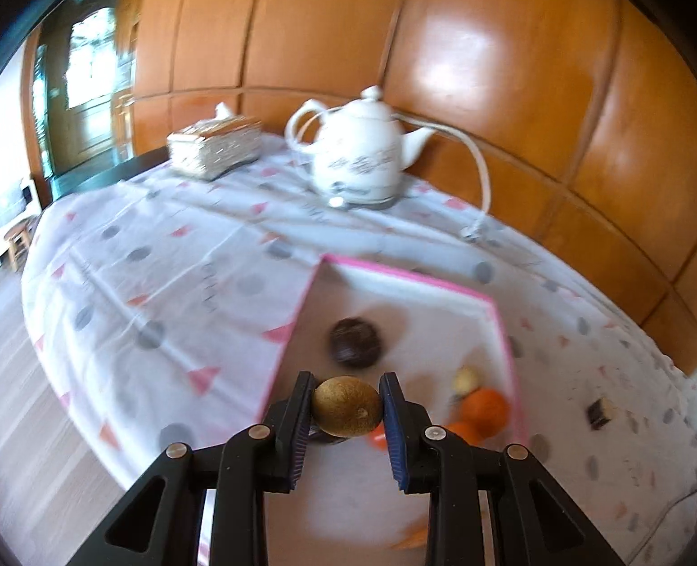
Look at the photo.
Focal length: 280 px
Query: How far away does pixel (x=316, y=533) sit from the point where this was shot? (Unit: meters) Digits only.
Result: 0.110
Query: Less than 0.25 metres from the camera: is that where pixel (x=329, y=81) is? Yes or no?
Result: no
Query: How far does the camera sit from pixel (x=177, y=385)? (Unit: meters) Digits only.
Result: 0.164
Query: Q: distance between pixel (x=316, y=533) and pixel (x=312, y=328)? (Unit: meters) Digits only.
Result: 0.158
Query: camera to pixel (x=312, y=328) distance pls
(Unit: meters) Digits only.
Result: 0.226
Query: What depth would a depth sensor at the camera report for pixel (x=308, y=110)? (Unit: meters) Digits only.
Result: 0.370
